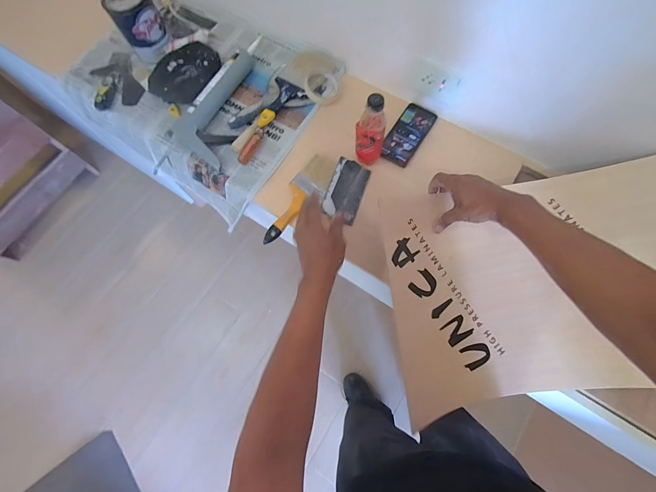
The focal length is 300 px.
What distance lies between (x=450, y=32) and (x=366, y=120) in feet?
0.769

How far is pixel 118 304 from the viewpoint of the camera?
1532 mm

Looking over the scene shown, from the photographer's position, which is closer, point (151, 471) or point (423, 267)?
point (423, 267)

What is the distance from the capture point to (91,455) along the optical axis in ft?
4.100

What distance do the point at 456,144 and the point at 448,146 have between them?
0.020 meters

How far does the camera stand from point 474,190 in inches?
19.45

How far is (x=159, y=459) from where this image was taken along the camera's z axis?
126.3 cm

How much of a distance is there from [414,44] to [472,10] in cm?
12.3

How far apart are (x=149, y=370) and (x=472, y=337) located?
140.1cm

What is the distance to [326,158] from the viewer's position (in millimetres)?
699

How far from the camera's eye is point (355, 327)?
4.611ft

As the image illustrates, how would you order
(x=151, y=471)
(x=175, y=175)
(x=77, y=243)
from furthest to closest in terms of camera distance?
(x=77, y=243)
(x=151, y=471)
(x=175, y=175)

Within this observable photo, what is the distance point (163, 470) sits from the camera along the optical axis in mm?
1253

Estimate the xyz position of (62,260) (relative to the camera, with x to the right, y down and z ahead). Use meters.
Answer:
(-1.401, 0.075, 1.594)

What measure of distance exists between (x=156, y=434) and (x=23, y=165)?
128.3 cm

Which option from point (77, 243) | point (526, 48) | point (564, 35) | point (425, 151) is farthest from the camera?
point (77, 243)

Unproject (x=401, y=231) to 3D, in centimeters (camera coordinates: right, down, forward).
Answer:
(13.1, -2.5, 53.6)

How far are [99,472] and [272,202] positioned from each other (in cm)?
145.8

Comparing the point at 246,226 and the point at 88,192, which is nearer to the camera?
the point at 246,226

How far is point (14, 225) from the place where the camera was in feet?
4.548

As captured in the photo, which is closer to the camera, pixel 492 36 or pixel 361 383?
pixel 492 36

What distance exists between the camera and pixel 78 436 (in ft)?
4.076

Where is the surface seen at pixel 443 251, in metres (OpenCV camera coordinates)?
(0.217, 0.011, 0.567)
